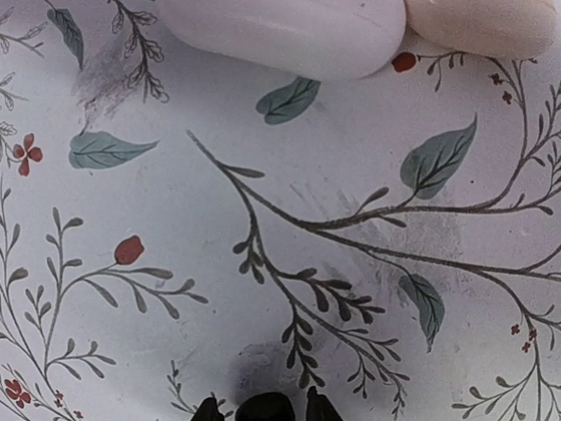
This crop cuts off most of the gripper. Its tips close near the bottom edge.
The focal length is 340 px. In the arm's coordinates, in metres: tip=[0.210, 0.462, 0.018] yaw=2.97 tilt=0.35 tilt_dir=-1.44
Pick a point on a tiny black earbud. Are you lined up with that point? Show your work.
Tiny black earbud: at (265, 417)
Going straight down, the gripper lands at: (265, 402)
Offset right in the picture ≈ 0.000 m
Offset up in the picture ≈ -0.005 m
Picture right, in the arm's axes = (cos(yaw), sin(yaw)) = (cos(2.97), sin(2.97)) = (-0.985, 0.171)
Picture up, in the arm's axes = (-sin(yaw), cos(yaw)) = (-0.171, -0.985)
Move = offset right × picture right + offset up × picture up = 0.000 × (-0.985, 0.171) + (-0.005) × (-0.171, -0.985) = (0.001, 0.005) m
New position = tip + move = (0.210, 0.462) + (0.001, 0.005) = (0.211, 0.467) m
Length of the move = √(0.001² + 0.005²) = 0.005 m
Lined up (within 0.02 m)? 0.005 < 0.02, so yes
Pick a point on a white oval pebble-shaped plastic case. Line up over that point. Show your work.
White oval pebble-shaped plastic case: at (315, 37)
Going straight down, the gripper lands at: (265, 402)
Offset right in the picture ≈ 0.015 m
Offset up in the picture ≈ 0.098 m
Picture right, in the arm's axes = (cos(yaw), sin(yaw)) = (cos(2.97), sin(2.97)) = (-0.985, 0.171)
Picture up, in the arm's axes = (-sin(yaw), cos(yaw)) = (-0.171, -0.985)
Move = offset right × picture right + offset up × picture up = 0.015 × (-0.985, 0.171) + 0.098 × (-0.171, -0.985) = (-0.032, -0.094) m
New position = tip + move = (0.210, 0.462) + (-0.032, -0.094) = (0.178, 0.368) m
Length of the move = √((-0.032)² + (-0.094)²) = 0.099 m
Lined up before the move (within 0.02 m)? 0.099 ≥ 0.02, so no
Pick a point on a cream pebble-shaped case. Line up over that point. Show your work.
Cream pebble-shaped case: at (511, 27)
Going straight down, the gripper lands at: (265, 402)
Offset right in the picture ≈ 0.069 m
Offset up in the picture ≈ 0.107 m
Picture right, in the arm's axes = (cos(yaw), sin(yaw)) = (cos(2.97), sin(2.97)) = (-0.985, 0.171)
Picture up, in the arm's axes = (-sin(yaw), cos(yaw)) = (-0.171, -0.985)
Move = offset right × picture right + offset up × picture up = 0.069 × (-0.985, 0.171) + 0.107 × (-0.171, -0.985) = (-0.086, -0.094) m
New position = tip + move = (0.210, 0.462) + (-0.086, -0.094) = (0.124, 0.368) m
Length of the move = √((-0.086)² + (-0.094)²) = 0.127 m
Lined up before the move (within 0.02 m)? 0.127 ≥ 0.02, so no
